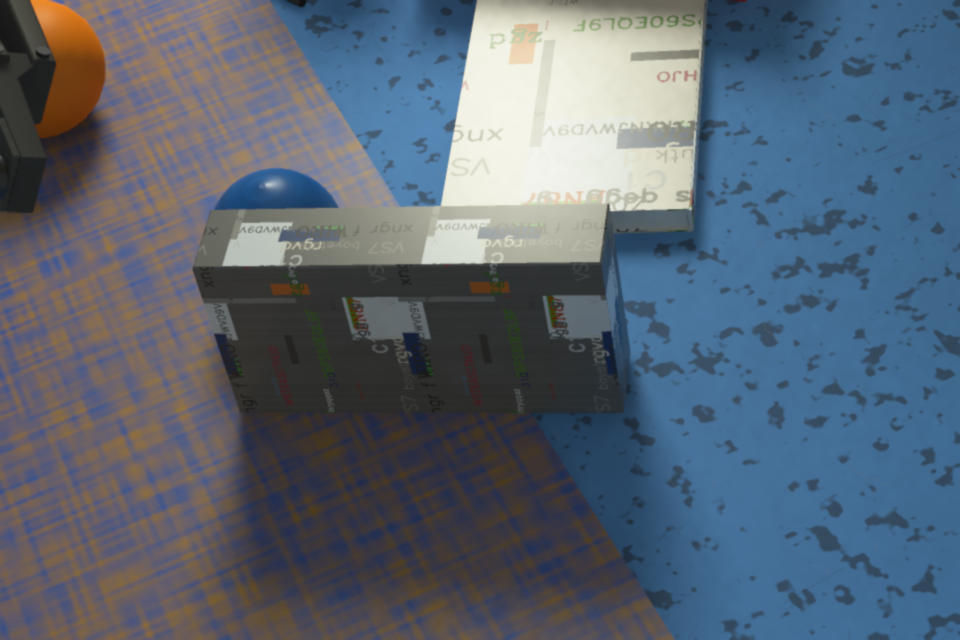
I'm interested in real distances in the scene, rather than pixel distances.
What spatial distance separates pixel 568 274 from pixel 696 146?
0.197 meters

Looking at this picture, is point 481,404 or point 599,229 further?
point 481,404

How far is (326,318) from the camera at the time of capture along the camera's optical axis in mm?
990

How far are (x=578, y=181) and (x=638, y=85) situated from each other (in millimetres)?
77

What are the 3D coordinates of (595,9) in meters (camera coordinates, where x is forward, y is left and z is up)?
(1.199, -0.063, 0.169)

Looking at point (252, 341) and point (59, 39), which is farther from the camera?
point (59, 39)

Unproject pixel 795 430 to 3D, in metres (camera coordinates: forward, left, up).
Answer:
(0.991, -0.141, -0.050)

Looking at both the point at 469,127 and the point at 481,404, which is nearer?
the point at 481,404

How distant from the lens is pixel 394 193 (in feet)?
3.746

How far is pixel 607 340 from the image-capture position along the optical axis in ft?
3.202

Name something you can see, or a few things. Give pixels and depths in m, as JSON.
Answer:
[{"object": "book", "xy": [583, 109], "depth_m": 1.143}]

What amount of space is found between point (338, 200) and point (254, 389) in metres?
0.148

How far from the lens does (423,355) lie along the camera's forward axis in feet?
3.278

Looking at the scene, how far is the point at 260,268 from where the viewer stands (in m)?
0.972

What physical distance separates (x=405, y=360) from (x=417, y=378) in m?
0.013

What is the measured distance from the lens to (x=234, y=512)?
1.003 meters

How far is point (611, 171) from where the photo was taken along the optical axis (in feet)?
3.629

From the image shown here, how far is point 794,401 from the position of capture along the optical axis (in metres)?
1.003
